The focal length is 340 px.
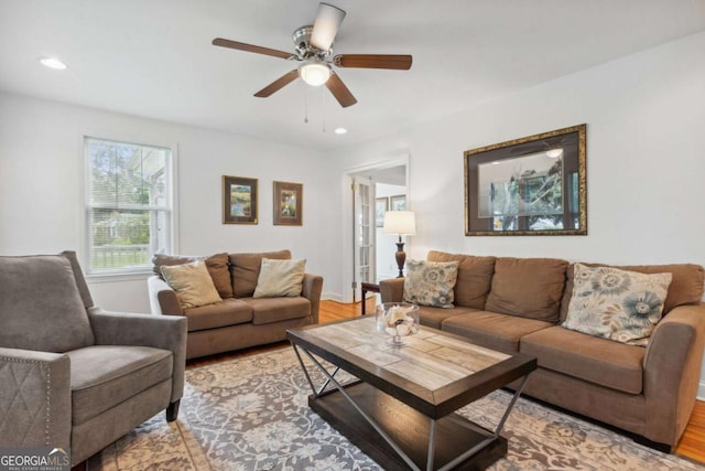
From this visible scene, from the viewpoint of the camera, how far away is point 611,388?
183cm

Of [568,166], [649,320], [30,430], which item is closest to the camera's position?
[30,430]

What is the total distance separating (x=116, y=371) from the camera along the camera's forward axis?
163 centimetres

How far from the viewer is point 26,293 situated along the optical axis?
189cm

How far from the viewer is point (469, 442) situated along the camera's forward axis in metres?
1.60

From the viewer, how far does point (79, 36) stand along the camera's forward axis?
2277 mm

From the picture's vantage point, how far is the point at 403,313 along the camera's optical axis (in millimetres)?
1815

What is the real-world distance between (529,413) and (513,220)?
1763mm

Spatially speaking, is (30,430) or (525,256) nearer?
(30,430)

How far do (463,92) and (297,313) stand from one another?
105 inches

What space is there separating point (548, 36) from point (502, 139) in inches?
44.2

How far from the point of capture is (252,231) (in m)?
4.79

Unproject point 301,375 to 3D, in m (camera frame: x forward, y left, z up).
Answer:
(2.62, 0.40, -1.08)

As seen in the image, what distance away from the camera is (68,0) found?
6.31 ft

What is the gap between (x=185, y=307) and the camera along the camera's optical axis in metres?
2.98

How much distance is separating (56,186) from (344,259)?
3525mm

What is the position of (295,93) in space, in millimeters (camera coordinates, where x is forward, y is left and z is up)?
(3227, 540, 1353)

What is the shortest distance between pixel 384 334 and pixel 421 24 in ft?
6.35

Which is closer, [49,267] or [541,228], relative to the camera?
[49,267]

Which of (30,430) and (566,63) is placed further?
(566,63)

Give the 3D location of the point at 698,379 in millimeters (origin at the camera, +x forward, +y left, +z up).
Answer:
(2137, -2184, -910)

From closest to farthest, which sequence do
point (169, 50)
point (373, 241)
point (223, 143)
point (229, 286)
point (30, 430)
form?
point (30, 430), point (169, 50), point (229, 286), point (223, 143), point (373, 241)

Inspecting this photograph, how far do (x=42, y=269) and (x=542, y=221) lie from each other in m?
3.71
